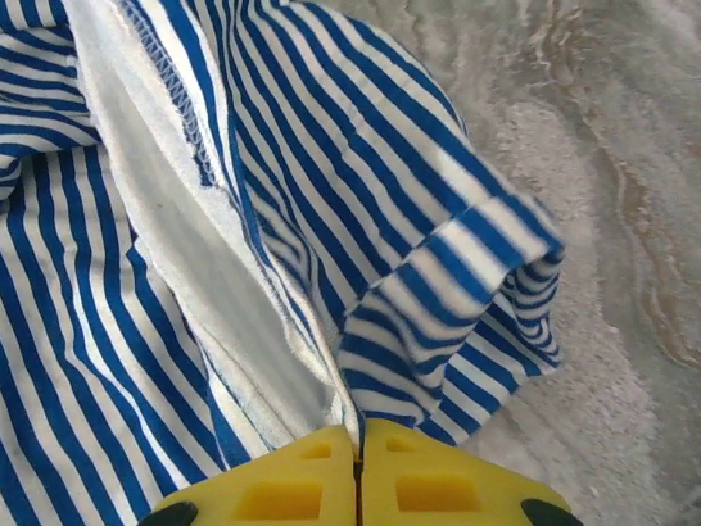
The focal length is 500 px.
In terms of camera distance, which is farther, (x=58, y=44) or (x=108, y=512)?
(x=58, y=44)

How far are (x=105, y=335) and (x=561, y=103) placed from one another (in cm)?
20.6

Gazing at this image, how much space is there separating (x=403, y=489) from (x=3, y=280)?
0.157m

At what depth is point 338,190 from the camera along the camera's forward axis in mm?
184

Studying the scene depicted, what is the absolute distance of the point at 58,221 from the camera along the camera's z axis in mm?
175

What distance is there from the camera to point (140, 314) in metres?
0.162

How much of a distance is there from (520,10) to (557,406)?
7.22 inches

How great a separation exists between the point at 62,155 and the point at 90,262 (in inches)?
1.76

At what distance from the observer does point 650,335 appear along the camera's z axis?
188mm

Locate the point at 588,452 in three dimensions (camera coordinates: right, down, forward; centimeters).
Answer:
(8.3, 6.6, 17.3)

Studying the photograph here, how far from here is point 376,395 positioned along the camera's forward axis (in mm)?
138

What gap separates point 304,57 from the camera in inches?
7.73

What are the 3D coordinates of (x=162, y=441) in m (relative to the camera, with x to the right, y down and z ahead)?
(-0.057, 0.054, 0.152)

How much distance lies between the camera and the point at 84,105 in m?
0.186

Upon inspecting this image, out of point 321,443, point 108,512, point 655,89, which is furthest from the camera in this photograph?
point 655,89

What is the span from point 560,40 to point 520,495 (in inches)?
9.07

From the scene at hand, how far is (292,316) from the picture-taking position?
0.105 meters

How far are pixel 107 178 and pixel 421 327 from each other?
0.126m

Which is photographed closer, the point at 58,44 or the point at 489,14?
the point at 58,44

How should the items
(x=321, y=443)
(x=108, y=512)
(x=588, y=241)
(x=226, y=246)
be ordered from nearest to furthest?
(x=321, y=443) < (x=226, y=246) < (x=108, y=512) < (x=588, y=241)

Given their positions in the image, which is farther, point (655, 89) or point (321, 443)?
point (655, 89)

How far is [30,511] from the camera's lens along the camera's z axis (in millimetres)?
148

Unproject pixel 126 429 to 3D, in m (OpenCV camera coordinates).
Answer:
(-0.070, 0.052, 0.157)
